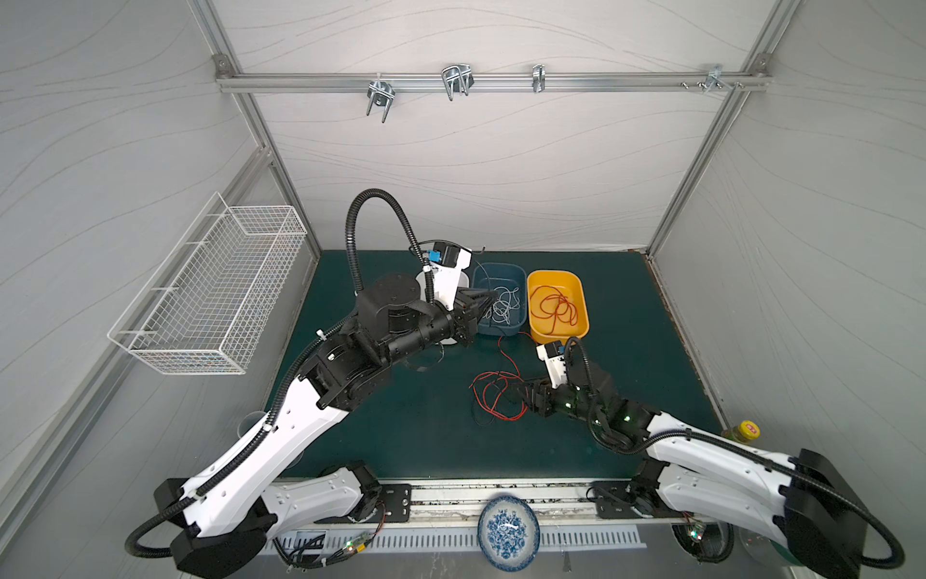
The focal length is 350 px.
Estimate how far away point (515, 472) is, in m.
0.784
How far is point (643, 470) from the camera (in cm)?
68.1
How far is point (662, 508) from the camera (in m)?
0.646
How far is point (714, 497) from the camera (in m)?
0.558
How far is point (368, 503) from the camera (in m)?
0.651
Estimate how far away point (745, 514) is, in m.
0.513
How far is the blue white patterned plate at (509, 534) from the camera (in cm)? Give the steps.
True size: about 12.3 cm
Opposite edges: (477, 534), (541, 534)
Apparent size = 541 - 477 = 64 px
Depth = focal length * true size / apparent size = 350 * 12.3 / 64 = 67.3 cm
